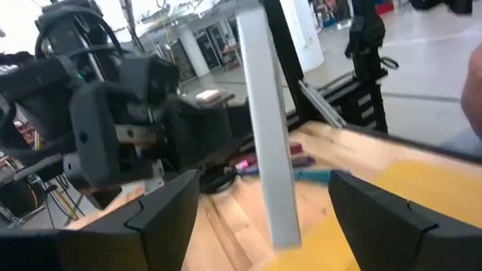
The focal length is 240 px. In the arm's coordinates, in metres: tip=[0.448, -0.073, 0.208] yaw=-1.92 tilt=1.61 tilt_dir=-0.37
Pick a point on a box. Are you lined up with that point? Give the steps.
Box: at (267, 143)
Where the gripper would land if lowered straight down: below the picture
Error right in the picture ≈ 0.007 m
Error up in the picture ≈ -0.011 m, ignoring height (the point only appears above the landing spot because of the viewpoint)
Picture right, in the arm's axes = (cos(yaw), sin(yaw)) = (cos(-1.92), sin(-1.92)) = (-0.342, -0.940)
Picture up, in the arm's axes = (-sin(yaw), cos(yaw)) = (0.940, -0.342)
Move = error right × picture right + error up × picture up = 0.007 × (-0.342, -0.940) + (-0.011) × (0.940, -0.342) = (-0.013, -0.003) m
New position = tip + move = (0.448, -0.073) + (-0.013, -0.003) = (0.435, -0.076) m
Distance to move = √((-0.013)² + (-0.003)²) = 0.013 m
Lined up (within 0.02 m)? 0.013 < 0.02, so yes
